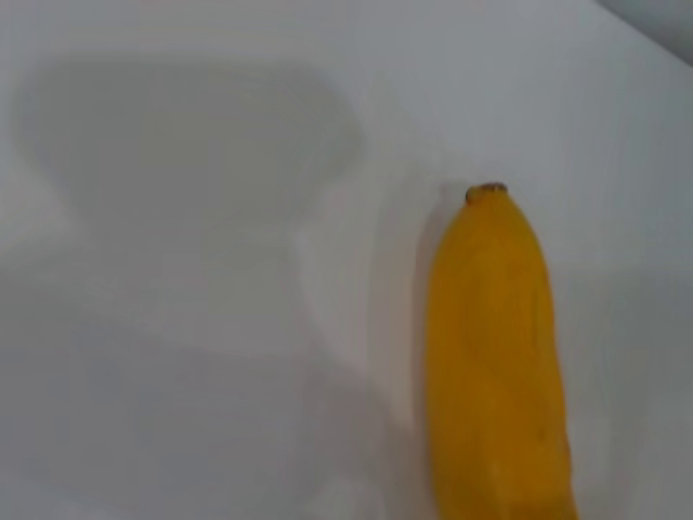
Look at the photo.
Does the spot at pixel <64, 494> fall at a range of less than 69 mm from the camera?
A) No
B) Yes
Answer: A
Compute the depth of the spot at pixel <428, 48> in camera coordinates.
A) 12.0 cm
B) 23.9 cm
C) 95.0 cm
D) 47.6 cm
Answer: B
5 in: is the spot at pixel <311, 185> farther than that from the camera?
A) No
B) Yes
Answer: B
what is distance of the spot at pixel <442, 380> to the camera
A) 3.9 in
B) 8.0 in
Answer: B
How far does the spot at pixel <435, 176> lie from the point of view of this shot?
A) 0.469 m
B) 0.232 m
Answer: B
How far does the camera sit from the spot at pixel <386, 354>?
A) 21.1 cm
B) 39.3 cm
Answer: A
